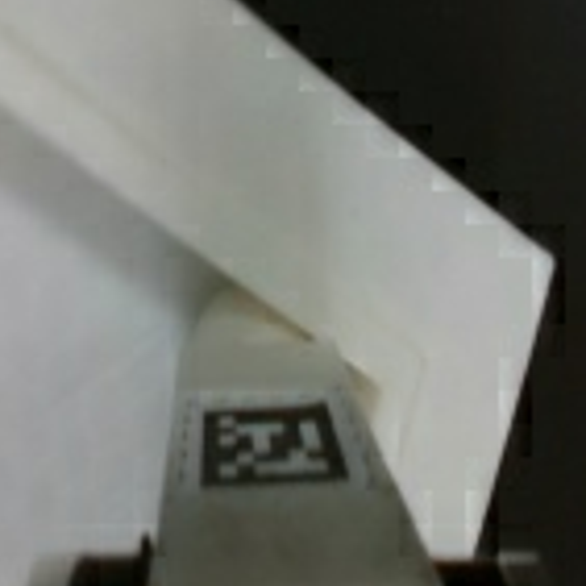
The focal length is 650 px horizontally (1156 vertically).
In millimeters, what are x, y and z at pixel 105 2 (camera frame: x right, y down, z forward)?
(-33, -29, 115)

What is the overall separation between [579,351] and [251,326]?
0.09m

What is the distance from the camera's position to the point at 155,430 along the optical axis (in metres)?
0.16

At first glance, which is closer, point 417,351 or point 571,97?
point 417,351

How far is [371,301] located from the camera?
5.18 inches

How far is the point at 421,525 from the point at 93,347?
3.01 inches

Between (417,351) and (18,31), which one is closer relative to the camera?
(18,31)

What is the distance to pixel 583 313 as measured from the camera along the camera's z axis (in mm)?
173

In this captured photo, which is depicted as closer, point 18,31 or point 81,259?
point 18,31

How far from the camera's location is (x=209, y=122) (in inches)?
4.76

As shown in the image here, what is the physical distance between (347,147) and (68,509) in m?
0.08

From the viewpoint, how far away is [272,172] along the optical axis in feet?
0.41

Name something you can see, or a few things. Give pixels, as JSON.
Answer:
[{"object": "leg block", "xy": [280, 459]}]

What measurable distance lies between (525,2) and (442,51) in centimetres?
2.1

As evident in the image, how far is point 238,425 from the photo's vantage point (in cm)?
9.1

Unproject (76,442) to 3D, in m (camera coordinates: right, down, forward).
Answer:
(-0.051, 0.020, 0.153)

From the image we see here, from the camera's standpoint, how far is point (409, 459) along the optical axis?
0.452 feet

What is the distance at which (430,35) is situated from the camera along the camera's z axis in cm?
15.5
